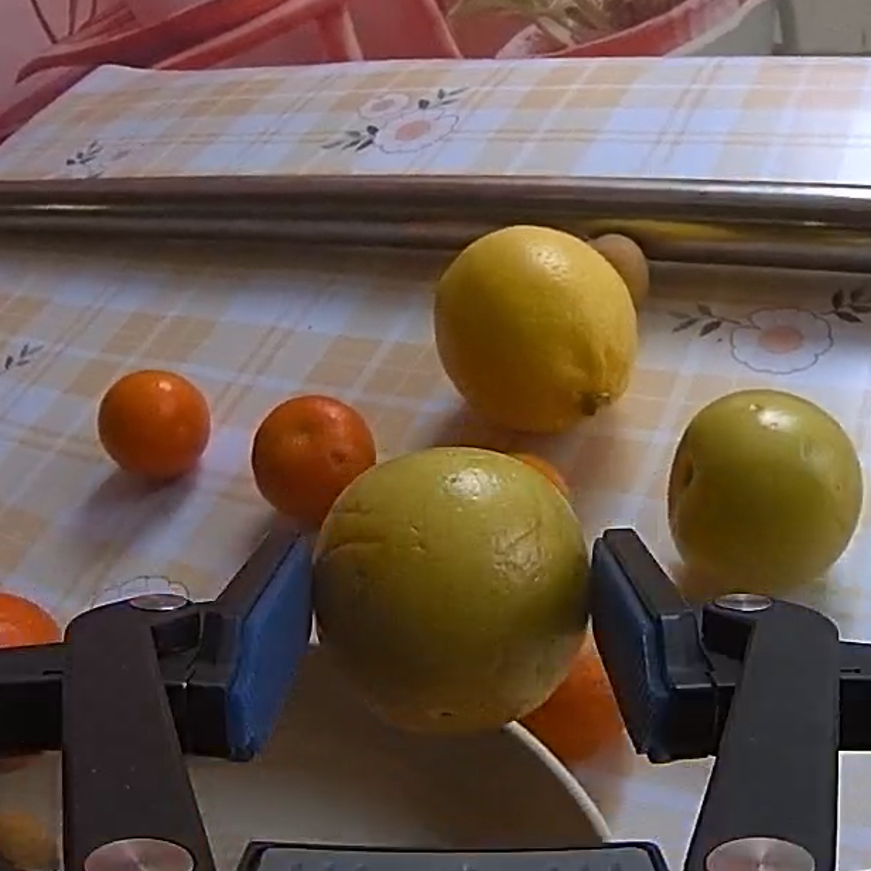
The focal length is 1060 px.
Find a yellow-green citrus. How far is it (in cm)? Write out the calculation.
Position in the image: (453, 587)
Opposite edges: (451, 447), (451, 734)
Span in the image = 734 - 447 = 287 px
Physical span ≈ 3.7 cm
Depth = focal length · physical span / span in the image = 1060 · 3.7 / 287 = 13.7 cm
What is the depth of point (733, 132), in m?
0.407
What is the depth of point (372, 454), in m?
0.295
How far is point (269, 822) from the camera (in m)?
0.219
